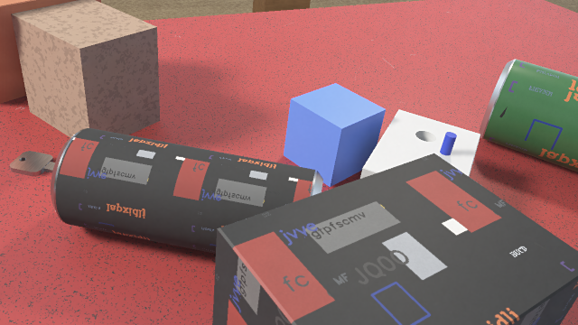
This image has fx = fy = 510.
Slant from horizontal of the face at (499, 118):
89°
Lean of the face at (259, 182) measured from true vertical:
70°
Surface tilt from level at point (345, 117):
0°
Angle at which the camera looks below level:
34°
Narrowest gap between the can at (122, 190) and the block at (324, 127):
4 cm
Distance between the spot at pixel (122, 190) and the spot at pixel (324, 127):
13 cm
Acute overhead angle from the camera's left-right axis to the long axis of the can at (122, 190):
9°
